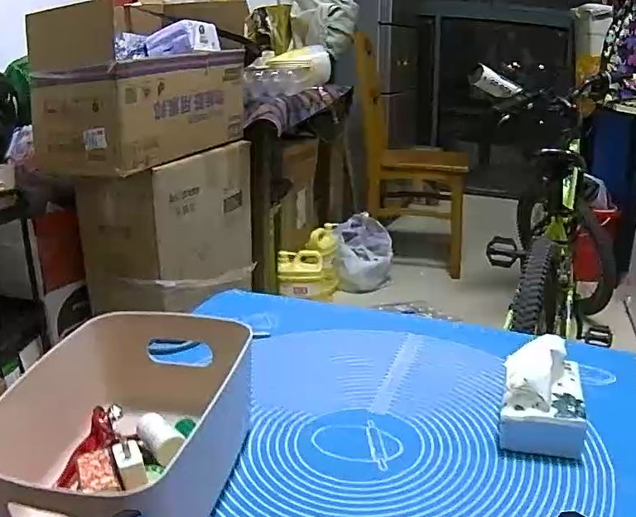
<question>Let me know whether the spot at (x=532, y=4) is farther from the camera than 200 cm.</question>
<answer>Yes.</answer>
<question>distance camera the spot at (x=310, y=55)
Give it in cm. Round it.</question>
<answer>Approximately 202 cm.</answer>
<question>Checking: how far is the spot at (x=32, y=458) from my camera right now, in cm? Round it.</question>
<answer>Roughly 55 cm.</answer>
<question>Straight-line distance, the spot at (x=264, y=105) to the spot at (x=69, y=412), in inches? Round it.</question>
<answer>Roughly 45 in.</answer>
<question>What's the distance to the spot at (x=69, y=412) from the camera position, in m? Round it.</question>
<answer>I'd estimate 0.62 m.</answer>
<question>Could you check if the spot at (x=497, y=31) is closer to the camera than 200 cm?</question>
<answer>No.</answer>
